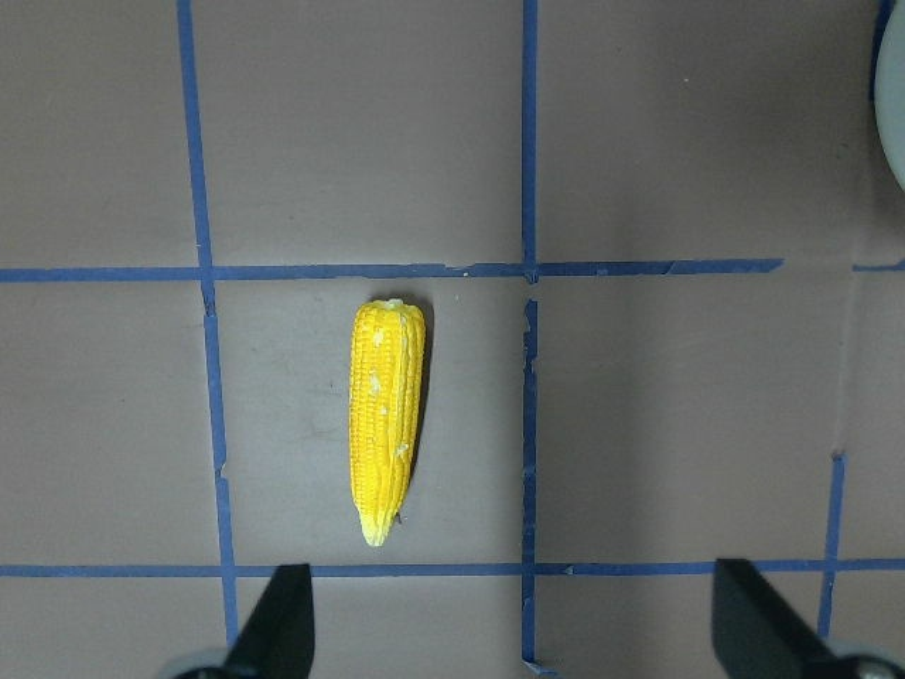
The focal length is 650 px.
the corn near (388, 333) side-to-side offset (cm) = 6.0 left
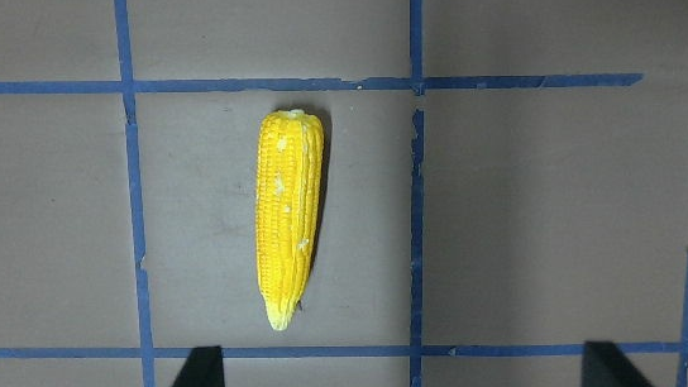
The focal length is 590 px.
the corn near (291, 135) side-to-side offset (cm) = 6.0 left
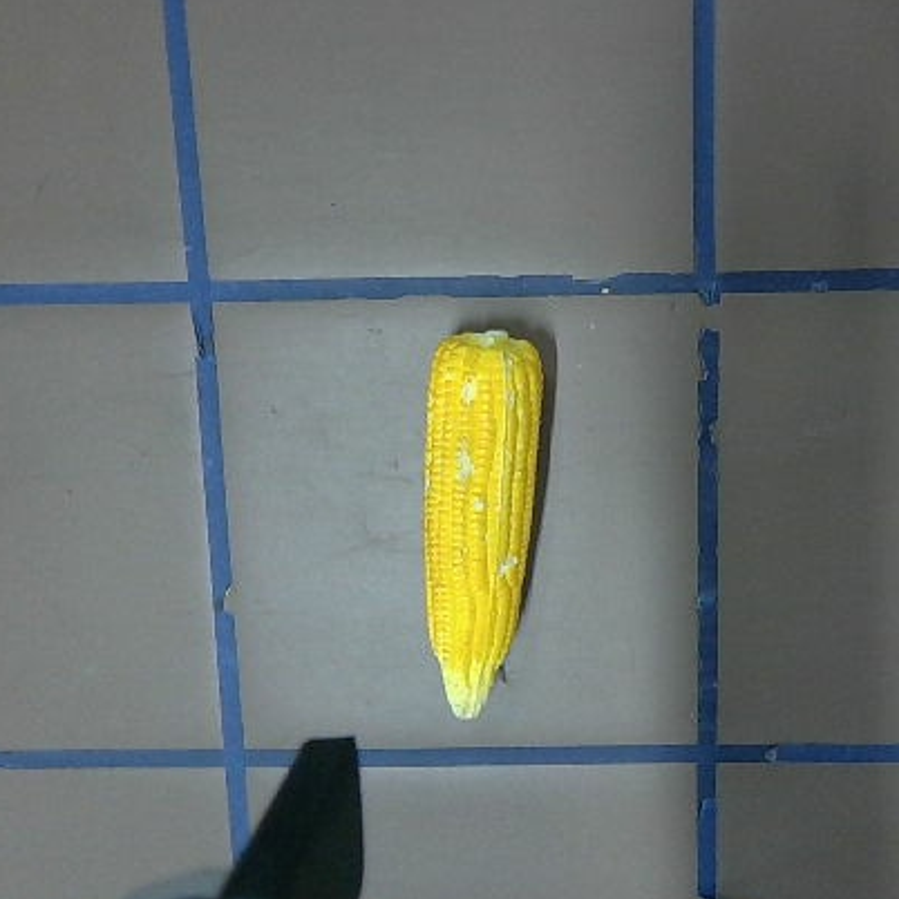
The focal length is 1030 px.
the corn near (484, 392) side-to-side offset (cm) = 5.8 left
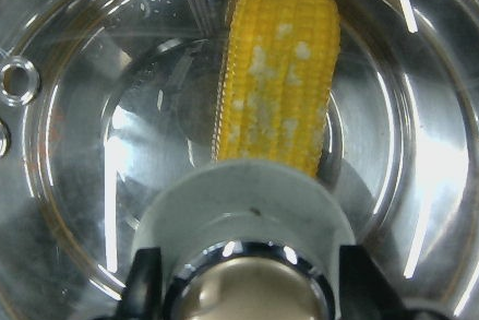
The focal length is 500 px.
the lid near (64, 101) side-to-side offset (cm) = 8.5 left
